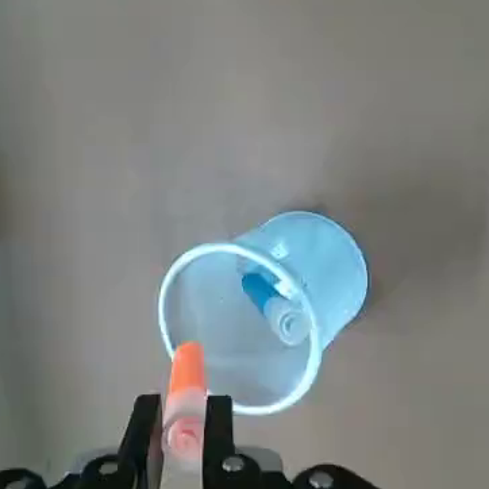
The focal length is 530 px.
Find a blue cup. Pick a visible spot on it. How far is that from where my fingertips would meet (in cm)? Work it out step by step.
Where the fingertips would meet: at (187, 417), depth ~ 15.6 cm
Blue cup: at (266, 296), depth ~ 28.1 cm
Ahead = object depth - fingertip depth = 28.1 - 15.6 = 12.5 cm
Right of the fingertips ~ 3.5 cm
Down from the fingertips ~ -2.1 cm
Straight-line distance = sqrt(ahead**2 + right**2 + down**2) = sqrt(12.5**2 + 3.5**2 + (-2.1)**2) = 13.1 cm
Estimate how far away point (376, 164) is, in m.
0.298
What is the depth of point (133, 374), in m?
0.440
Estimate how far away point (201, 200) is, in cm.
36.3
